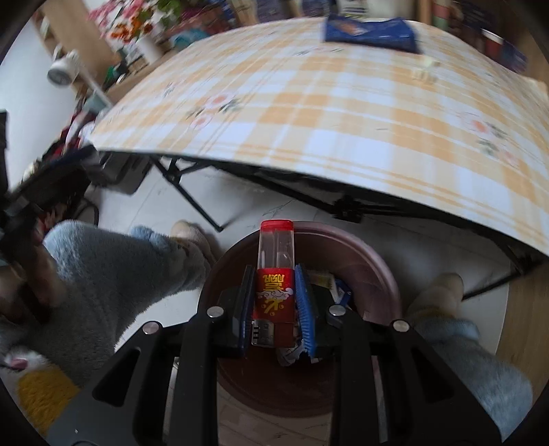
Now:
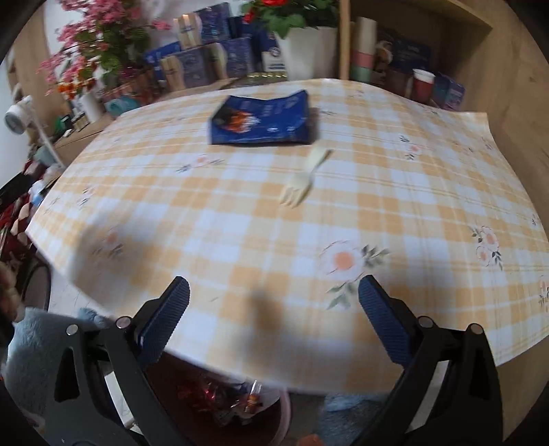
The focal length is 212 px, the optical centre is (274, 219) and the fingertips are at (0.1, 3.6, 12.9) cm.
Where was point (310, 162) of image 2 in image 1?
[425, 63]
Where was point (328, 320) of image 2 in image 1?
[485, 163]
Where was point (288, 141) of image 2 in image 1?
[399, 47]
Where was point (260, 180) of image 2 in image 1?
[387, 64]
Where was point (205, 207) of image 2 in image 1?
[342, 71]
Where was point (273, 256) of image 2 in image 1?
[426, 108]
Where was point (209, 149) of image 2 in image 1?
[323, 44]
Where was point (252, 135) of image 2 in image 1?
[367, 36]
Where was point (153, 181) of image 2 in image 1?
[265, 61]
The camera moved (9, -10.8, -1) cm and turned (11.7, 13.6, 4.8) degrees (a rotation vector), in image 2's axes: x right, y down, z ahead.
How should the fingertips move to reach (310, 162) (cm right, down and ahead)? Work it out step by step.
Match in image 1: (425, 63)
Lens distortion: too large to triangulate
Depth ≈ 25.7 cm
Right of the camera ≈ 4.5 cm
Down from the camera ≈ -7.2 cm
Offset = (right, down, depth) − fingertips = (4.5, -7.2, 25.7) − (0.1, 3.6, 12.9) = (4.4, -10.8, 12.8) cm
Is that point where the fingertips would close? no
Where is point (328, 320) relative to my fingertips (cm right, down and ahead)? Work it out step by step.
Match in image 1: (485, 163)
Lens distortion: too large to triangulate
Depth ≈ 14.5 cm
Right of the camera ≈ 4.1 cm
Down from the camera ≈ 7.7 cm
Offset = (right, down, depth) − fingertips = (4.1, 7.7, 14.5) − (0.1, 3.6, 12.9) = (4.0, 4.1, 1.6) cm
Is that point where the fingertips would close? no
